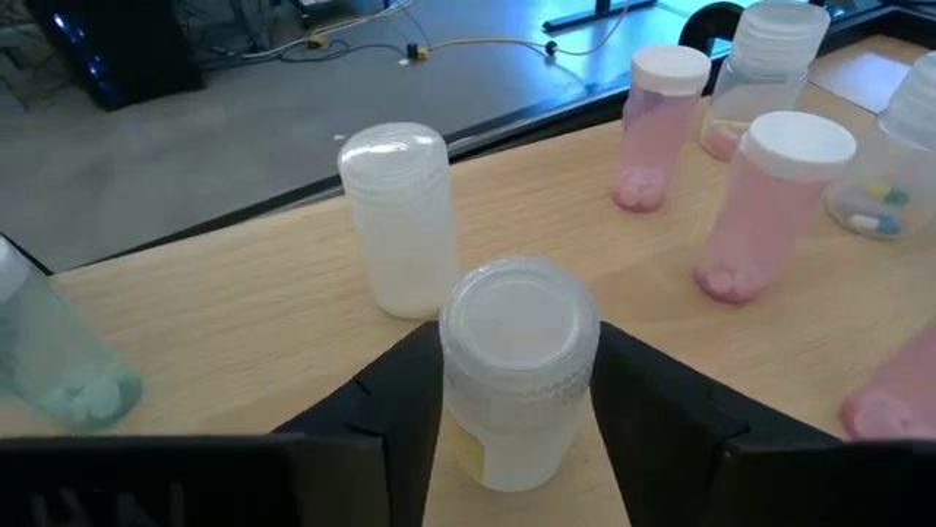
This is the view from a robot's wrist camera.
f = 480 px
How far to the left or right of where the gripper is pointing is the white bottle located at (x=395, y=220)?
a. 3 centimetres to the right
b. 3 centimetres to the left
b
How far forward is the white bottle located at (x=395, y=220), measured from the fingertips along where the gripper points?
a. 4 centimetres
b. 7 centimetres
a
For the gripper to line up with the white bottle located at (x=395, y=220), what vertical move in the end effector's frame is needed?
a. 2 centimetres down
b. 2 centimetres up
b
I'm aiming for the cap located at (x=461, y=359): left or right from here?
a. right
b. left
b
